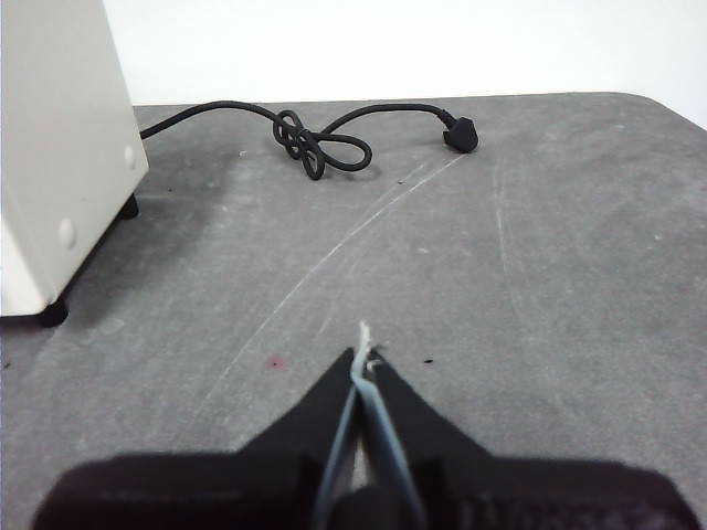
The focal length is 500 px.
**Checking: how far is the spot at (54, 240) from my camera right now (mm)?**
293 mm

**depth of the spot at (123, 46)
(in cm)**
66.7 cm

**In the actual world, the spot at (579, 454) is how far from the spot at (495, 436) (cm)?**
3.8 cm

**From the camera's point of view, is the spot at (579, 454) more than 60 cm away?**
no

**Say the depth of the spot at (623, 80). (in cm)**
68.5 cm

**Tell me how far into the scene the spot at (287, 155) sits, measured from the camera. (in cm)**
54.9 cm

